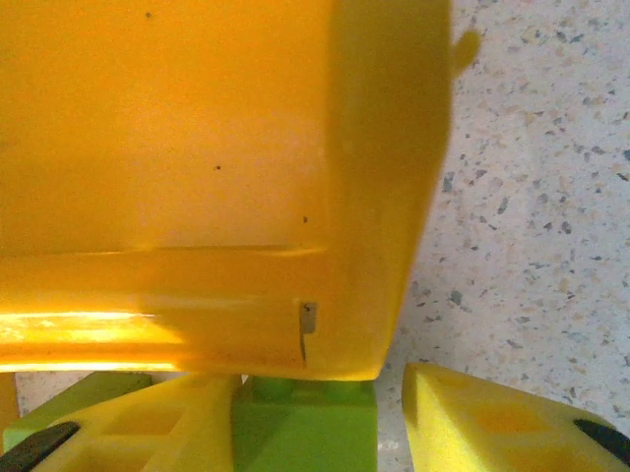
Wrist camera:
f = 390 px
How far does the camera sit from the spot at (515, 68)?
Close to 10.2 centimeters.
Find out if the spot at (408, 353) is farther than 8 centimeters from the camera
Yep
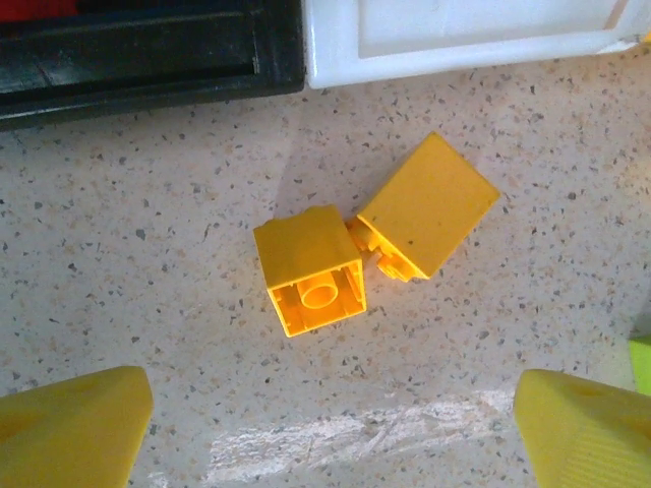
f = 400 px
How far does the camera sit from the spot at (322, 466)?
Close to 15.5 centimeters.
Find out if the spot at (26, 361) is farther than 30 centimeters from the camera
Nope
